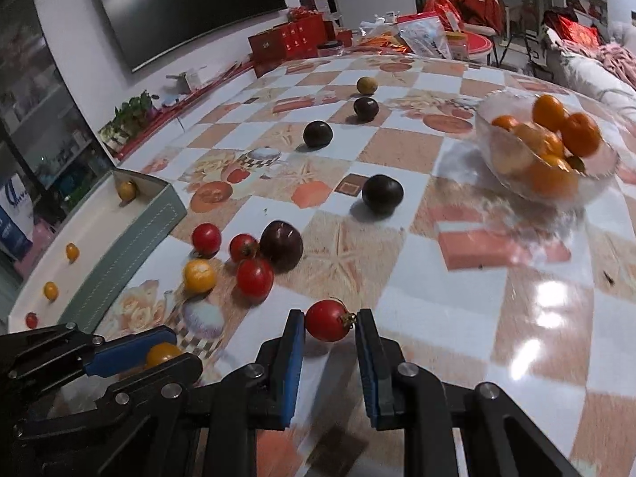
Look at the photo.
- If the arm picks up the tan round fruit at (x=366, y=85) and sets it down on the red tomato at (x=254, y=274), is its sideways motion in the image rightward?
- No.
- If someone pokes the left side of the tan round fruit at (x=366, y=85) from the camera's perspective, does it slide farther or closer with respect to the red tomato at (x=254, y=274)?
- Farther.
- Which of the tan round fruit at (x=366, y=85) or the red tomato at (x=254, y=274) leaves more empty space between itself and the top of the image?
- The red tomato.
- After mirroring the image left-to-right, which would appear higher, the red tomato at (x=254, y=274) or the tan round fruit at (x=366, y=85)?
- The tan round fruit.
